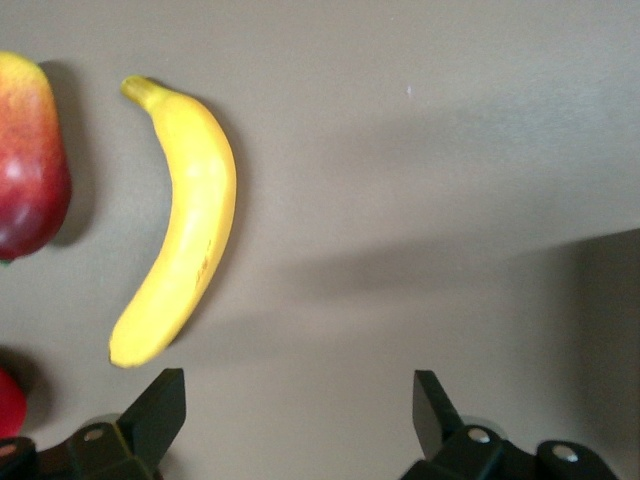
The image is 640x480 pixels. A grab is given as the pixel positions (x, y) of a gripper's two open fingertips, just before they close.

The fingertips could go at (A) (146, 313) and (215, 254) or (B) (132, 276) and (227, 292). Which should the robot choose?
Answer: B

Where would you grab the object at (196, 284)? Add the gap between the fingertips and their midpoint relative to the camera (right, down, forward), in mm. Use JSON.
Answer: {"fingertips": [[160, 226], [250, 234]], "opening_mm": 61, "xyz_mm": [-78, -9, 258]}

